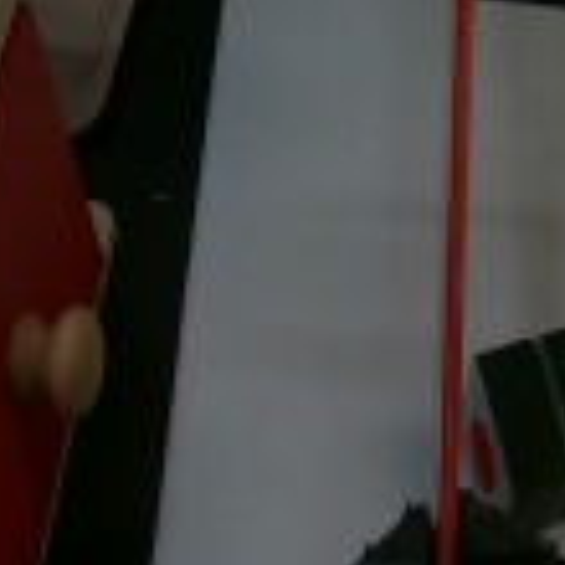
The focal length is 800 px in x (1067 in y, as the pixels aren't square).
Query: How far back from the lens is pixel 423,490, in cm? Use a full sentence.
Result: Measured from the camera, pixel 423,490 is 24.8 cm away.
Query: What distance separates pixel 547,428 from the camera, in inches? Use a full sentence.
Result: Along the camera's viewing axis, pixel 547,428 is 8.6 in out.
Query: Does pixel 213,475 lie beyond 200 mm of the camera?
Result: Yes
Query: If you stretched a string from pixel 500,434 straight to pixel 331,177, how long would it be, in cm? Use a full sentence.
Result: The distance from pixel 500,434 to pixel 331,177 is 11.0 cm.
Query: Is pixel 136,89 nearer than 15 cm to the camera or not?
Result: No
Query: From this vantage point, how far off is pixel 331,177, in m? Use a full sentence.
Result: The depth of pixel 331,177 is 0.300 m.
